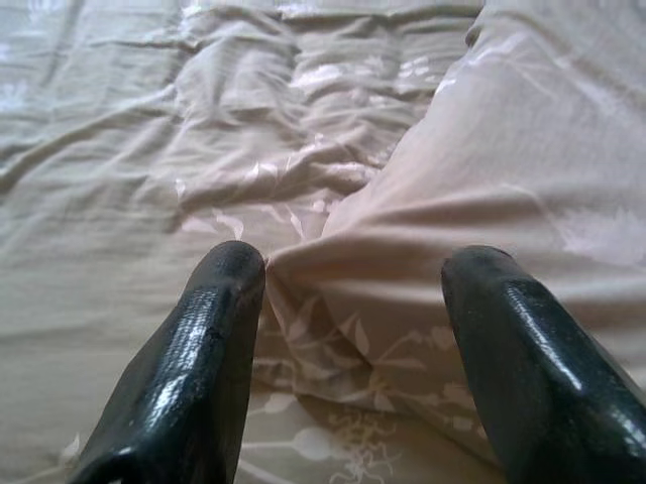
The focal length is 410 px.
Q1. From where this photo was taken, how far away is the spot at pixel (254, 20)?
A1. 58.7 centimetres

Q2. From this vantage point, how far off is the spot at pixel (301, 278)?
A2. 26.3 centimetres

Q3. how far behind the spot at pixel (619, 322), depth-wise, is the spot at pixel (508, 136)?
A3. 9.3 centimetres

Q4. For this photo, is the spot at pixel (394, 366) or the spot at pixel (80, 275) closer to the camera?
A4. The spot at pixel (394, 366)

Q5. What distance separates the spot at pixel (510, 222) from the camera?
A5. 27.6 centimetres

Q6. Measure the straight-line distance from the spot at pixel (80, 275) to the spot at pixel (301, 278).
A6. 20.7 centimetres

